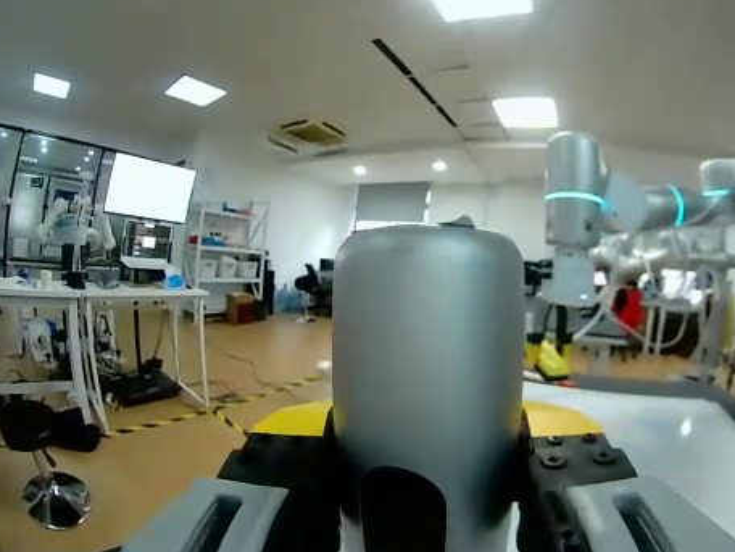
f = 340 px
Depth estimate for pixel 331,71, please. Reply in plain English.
Looking through the camera, pixel 331,71 is about 2.67 m away.
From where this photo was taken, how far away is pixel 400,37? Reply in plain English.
The camera sees pixel 400,37 at a depth of 2.07 m.
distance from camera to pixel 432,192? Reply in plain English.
In camera coordinates, pixel 432,192 has a depth of 5.33 m.
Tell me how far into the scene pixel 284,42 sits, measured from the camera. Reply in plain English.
The camera sees pixel 284,42 at a depth of 2.22 m.
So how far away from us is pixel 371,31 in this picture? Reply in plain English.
The picture puts pixel 371,31 at a depth of 2.02 m.
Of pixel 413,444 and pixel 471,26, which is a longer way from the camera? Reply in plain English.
Checking pixel 413,444 against pixel 471,26, the farther from the camera turns out to be pixel 471,26.
